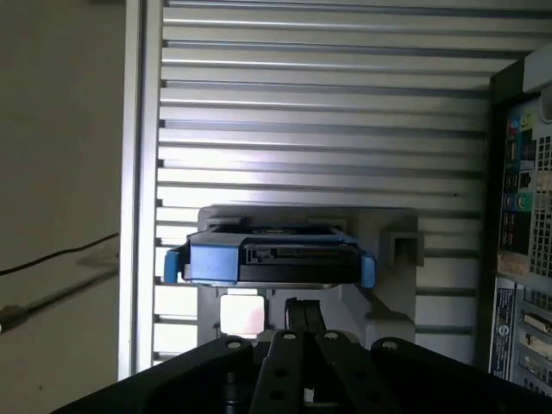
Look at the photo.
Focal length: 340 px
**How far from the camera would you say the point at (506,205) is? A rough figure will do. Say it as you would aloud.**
Thirty-one centimetres.

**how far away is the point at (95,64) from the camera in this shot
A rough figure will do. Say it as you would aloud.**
One hundred sixteen centimetres.

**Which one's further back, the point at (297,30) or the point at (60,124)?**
The point at (60,124).

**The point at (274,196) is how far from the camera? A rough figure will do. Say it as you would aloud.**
Thirty-four centimetres.

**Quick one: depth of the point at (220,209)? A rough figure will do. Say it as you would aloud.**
Thirty-four centimetres.

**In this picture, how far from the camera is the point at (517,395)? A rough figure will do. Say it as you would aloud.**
Eight centimetres.

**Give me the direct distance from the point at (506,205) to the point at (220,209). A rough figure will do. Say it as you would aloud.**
Twenty-seven centimetres.

